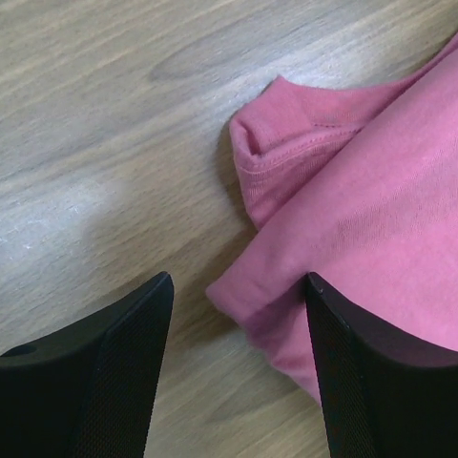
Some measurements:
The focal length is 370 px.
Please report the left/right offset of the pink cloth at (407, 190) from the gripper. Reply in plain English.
The lateral shift required before the jaws line up with the pink cloth at (407, 190) is 7.2 cm to the right.

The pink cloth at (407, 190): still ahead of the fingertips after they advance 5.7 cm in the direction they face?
no

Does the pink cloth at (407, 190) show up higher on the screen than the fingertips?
Yes.

